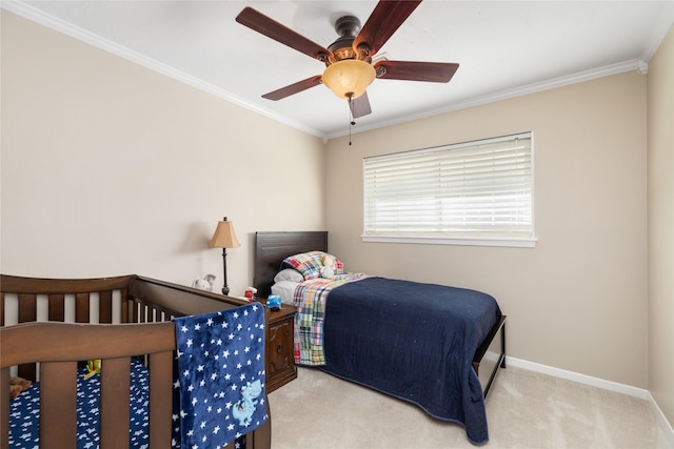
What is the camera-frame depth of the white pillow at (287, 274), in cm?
305.1
